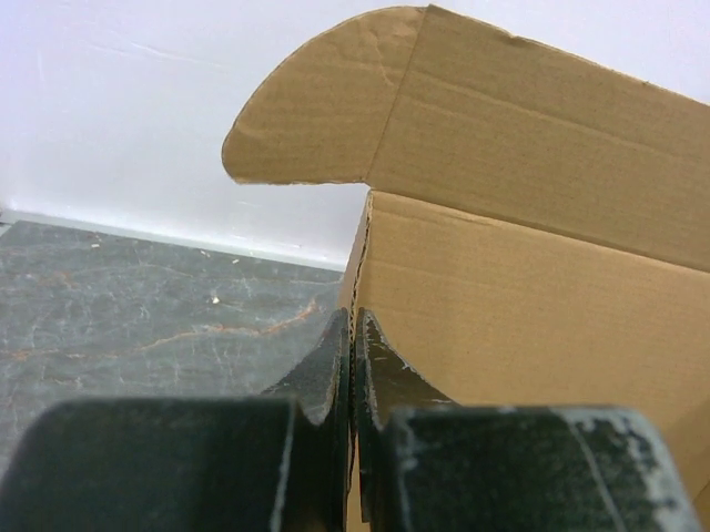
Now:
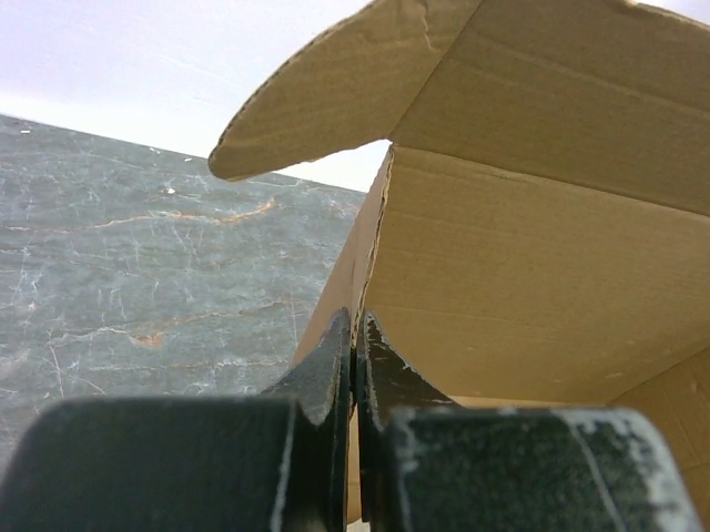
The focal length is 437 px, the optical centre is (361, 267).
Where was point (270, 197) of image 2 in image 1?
[311, 299]
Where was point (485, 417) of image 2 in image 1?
on the gripper
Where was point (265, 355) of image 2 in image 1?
hidden
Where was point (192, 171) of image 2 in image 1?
[238, 274]
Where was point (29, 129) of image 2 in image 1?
[99, 242]
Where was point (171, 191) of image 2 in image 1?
[216, 300]
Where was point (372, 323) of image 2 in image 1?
on the gripper
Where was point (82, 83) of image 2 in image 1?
[144, 196]
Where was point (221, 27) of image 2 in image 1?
hidden
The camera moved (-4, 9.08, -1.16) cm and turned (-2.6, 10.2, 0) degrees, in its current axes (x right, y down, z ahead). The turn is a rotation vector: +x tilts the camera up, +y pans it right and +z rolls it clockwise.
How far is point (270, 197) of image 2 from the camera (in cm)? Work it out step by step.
In image 1: (311, 299)
Lens distortion: small
Corrected for the turn = (311, 299) rotated by (2.6, -10.2, 0) degrees = (230, 280)
Shift in y = 280 − 197 = 83 px
Pixels from centre = 280 − 267 = 13 px
Depth = (focal length × move down − pixels from centre × move ahead) ÷ shift = (437 × 9.08 − 13 × (-1.16)) ÷ 83 = (3967.96 − (-15.08)) ÷ 83 = 3983.04 ÷ 83 = 48.0 cm
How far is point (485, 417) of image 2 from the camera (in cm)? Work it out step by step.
In image 1: it moves with the camera, so can't triangulate
Depth ≈ 3.3 cm
